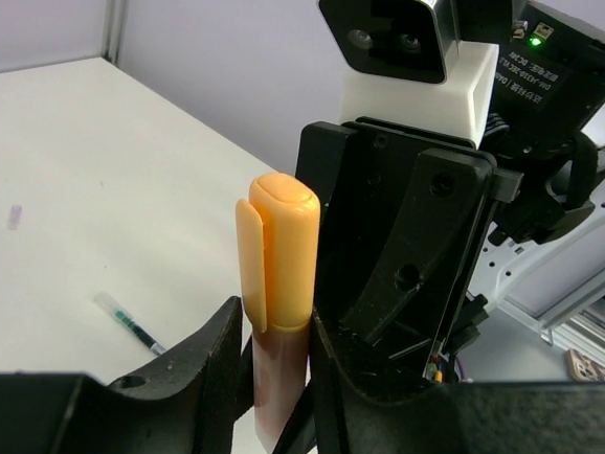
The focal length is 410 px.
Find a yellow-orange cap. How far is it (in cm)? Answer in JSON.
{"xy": [277, 222], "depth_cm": 10.1}
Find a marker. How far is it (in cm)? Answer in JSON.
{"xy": [104, 300], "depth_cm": 44.4}
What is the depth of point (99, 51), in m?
0.84
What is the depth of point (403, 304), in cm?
14.1
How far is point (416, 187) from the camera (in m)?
0.14
